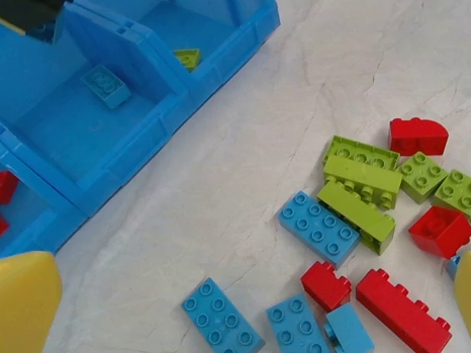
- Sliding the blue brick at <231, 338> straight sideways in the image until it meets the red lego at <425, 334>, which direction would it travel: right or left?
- Right.
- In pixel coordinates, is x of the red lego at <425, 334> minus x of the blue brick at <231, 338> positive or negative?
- Positive.
